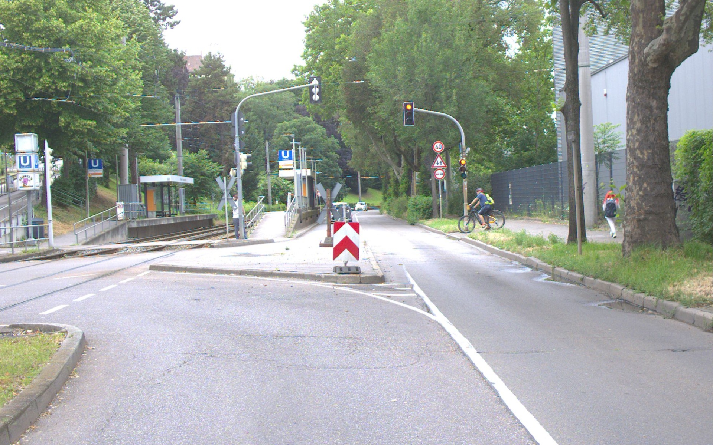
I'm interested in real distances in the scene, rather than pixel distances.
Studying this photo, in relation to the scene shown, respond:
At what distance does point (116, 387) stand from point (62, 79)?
51.0 metres

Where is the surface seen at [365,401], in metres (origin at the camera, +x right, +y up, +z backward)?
(0.08, -1.38, -9.64)

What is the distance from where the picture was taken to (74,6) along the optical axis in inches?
2381

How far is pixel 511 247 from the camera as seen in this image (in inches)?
1449

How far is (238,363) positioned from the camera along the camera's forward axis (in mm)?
11978

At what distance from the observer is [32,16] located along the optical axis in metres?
59.0

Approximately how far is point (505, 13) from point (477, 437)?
6859 cm

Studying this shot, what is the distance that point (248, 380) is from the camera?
10.7 m

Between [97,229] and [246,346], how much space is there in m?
48.1

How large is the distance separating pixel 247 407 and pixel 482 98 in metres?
60.8

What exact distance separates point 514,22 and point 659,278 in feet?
188

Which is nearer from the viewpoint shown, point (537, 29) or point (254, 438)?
point (254, 438)

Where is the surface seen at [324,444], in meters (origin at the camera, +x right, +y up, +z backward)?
(-0.19, -1.40, -7.93)

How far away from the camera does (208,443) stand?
7.99m

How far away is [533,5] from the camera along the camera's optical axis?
7489 cm

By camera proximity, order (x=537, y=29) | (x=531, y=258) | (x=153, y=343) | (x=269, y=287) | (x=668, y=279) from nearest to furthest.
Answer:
(x=153, y=343)
(x=668, y=279)
(x=269, y=287)
(x=531, y=258)
(x=537, y=29)

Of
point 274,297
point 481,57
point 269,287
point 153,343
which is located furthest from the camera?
point 481,57

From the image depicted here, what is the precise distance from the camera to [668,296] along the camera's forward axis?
58.9 ft

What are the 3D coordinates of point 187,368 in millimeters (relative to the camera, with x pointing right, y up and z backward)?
(-1505, -1348, -11471)

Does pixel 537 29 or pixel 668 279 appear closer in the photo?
pixel 668 279

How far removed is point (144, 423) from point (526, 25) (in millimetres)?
67947

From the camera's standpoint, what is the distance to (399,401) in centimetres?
969

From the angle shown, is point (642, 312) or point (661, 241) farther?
point (661, 241)
